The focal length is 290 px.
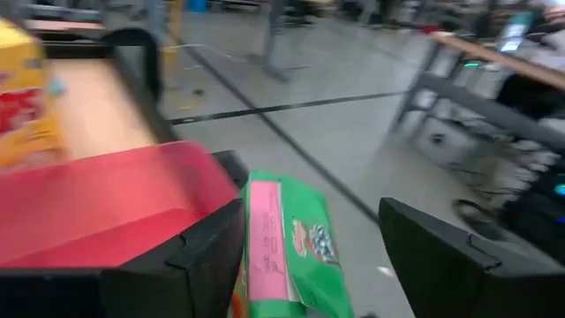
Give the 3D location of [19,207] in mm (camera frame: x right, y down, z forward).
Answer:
(-167, 29, 179)

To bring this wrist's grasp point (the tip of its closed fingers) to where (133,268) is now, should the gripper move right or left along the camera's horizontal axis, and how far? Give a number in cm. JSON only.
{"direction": "left", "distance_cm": 4.1}

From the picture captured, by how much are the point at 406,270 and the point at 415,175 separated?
7.158ft

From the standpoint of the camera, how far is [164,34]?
3.279 meters

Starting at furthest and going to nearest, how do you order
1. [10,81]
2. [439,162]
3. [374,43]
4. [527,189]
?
[374,43] > [439,162] > [527,189] > [10,81]

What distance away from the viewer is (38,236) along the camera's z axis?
19.6cm

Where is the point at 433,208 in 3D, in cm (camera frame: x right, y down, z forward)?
(94.0, 30.0, 178.2)

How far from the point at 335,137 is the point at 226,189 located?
209.2cm

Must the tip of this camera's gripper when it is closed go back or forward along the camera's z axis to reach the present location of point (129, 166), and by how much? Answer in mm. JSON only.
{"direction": "forward", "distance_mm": 103}

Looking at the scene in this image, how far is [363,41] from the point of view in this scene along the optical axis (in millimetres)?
5243

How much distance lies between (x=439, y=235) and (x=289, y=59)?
3.707 metres

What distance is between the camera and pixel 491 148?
2.386 meters

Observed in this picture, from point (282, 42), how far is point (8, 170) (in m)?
4.165

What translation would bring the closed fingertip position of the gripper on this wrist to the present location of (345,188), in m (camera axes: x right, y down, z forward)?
(0.372, 0.150, 1.646)

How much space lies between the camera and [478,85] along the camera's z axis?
8.843 feet

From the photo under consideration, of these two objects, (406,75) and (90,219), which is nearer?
(90,219)

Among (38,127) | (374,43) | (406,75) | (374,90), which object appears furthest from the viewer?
(374,43)

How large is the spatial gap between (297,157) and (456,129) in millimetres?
1495

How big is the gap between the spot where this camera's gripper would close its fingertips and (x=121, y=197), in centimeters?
17.6

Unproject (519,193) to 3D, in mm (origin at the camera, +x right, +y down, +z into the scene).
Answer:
(1471, 198, 1758)

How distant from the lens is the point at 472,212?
5.964ft

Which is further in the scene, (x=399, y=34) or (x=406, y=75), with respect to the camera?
(x=399, y=34)

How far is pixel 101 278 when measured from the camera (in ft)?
0.114

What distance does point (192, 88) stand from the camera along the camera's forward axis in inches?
93.18

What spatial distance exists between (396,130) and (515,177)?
97.7cm

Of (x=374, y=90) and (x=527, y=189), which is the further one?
(x=374, y=90)

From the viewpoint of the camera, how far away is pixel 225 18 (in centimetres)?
455.0
